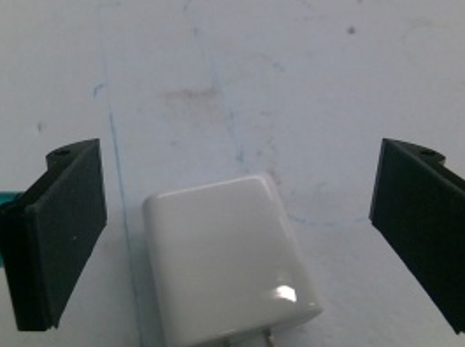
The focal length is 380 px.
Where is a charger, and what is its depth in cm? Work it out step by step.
Location: (232, 262)
Edge pixels: (214, 184), (245, 337)
Size in pixels = √((245 − 214)² + (337 − 184)²) = 156 px
Real size ≈ 4.8 cm
Depth = focal length × real size / size in pixels = 380 × 4.8 / 156 = 11.7 cm
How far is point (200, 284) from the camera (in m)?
0.112
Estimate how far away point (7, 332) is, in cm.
12.7
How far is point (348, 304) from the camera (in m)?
0.137
